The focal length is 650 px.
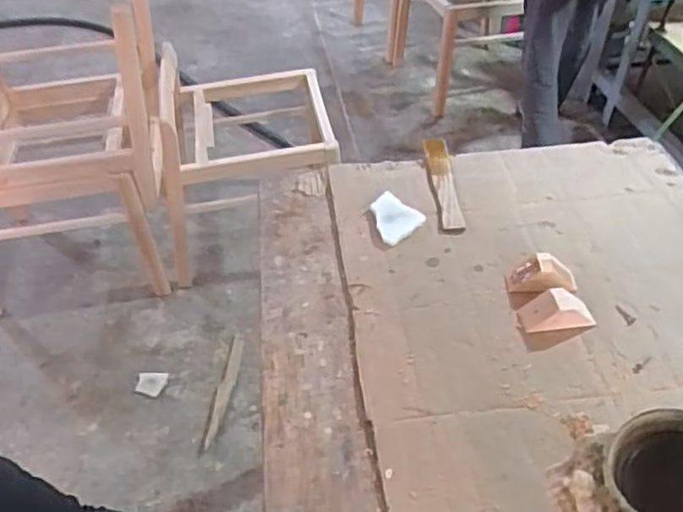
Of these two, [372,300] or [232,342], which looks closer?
[372,300]

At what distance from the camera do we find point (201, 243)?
83.55 inches

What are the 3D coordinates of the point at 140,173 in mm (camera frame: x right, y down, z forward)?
(-536, -220, 1740)

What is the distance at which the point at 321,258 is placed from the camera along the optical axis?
2.881ft

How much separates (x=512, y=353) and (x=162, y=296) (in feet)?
4.696

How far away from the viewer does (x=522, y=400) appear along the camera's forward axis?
70.1 cm

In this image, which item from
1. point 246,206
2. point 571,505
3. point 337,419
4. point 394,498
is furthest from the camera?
point 246,206

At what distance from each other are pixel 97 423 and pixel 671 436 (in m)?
1.507

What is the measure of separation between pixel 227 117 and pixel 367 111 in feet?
2.202

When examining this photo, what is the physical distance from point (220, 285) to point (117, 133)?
53.5 centimetres

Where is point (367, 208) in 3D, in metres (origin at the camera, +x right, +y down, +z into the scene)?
(0.037, -0.068, 0.935)

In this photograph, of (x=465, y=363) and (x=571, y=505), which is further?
(x=465, y=363)

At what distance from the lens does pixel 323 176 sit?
1.002 m

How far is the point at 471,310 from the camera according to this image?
2.622 ft

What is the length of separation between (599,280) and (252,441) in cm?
103.2

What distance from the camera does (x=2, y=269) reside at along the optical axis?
84.87 inches

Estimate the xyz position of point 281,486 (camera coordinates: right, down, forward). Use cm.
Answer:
(-5.9, 22.7, 64.1)

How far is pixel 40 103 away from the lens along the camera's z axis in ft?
6.420

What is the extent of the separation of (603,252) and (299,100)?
1.461 meters

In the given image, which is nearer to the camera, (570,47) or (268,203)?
(268,203)

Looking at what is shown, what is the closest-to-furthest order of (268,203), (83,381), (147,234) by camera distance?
(268,203)
(83,381)
(147,234)

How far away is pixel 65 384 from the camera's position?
1.775m

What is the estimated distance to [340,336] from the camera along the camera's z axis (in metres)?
0.773
